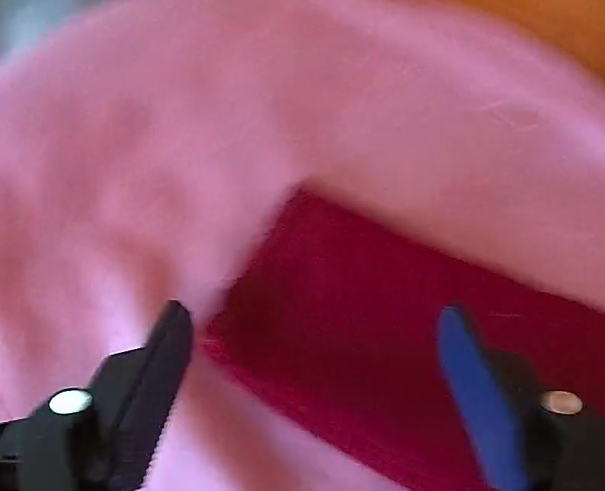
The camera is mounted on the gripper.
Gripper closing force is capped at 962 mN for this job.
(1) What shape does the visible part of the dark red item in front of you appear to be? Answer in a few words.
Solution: Flat and roughly rectangular
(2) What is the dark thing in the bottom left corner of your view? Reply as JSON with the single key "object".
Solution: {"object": "gripper finger"}
(3) Range to the point at (37,276)? Report lengths in cm. Answer in a sentence.
Solution: The point at (37,276) sits about 20 cm away.
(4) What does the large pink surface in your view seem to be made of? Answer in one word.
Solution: Fabric
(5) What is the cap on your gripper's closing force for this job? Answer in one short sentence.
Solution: The closing force is capped at 962 mN.
(6) Tell me how far into the scene the point at (67,50) sits, measured from the camera. Report lengths in cm. Tell me briefly.
Solution: About 27 cm from the camera.
(7) Is the camera more than 56 cm away from the pink blanket at (89,180)? Reply YES or NO.
Solution: NO
(8) What depth would a depth sensor at the camera report for the point at (1,386)? Report lengths in cm. Answer in a sentence.
Solution: The depth is 17 cm.
